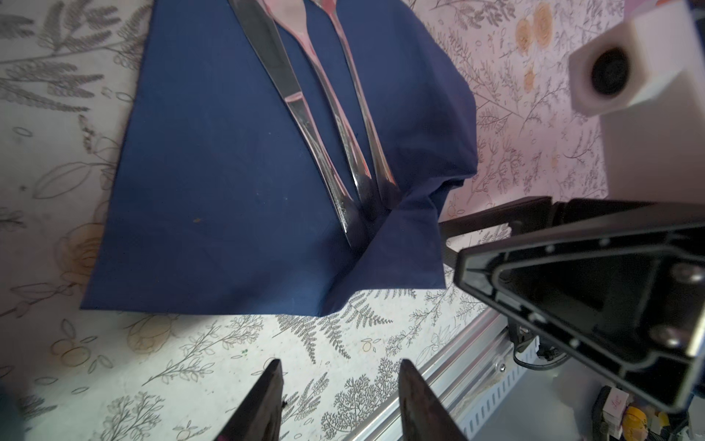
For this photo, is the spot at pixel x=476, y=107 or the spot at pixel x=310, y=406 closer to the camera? spot at pixel x=310, y=406
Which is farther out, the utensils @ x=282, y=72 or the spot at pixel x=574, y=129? spot at pixel x=574, y=129
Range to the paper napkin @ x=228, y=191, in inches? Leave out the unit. 4.9
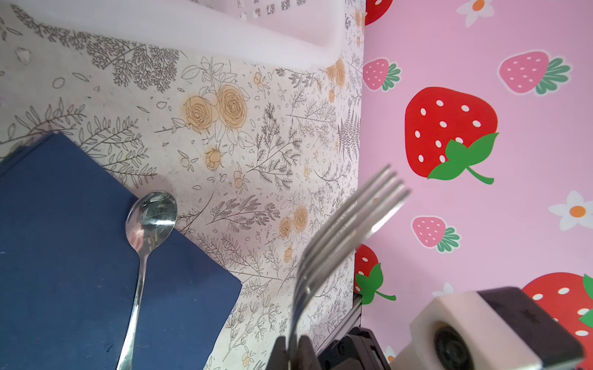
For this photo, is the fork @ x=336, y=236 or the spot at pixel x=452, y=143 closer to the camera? fork @ x=336, y=236
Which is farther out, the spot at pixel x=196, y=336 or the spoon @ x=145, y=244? spot at pixel x=196, y=336
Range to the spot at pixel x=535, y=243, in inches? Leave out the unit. 17.7
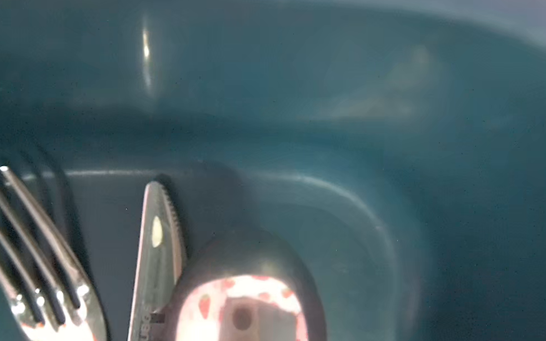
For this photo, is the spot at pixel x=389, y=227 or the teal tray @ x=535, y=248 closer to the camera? teal tray @ x=535, y=248
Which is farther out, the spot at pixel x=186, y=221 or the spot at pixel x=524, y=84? spot at pixel x=186, y=221
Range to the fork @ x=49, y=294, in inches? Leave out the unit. 3.6
